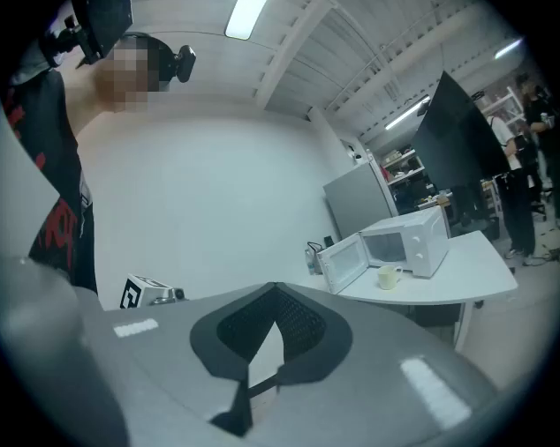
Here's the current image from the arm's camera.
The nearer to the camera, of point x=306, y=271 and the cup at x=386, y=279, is the cup at x=386, y=279.
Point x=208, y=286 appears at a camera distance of 76.2 centimetres.
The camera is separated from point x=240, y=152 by 111.3 centimetres.
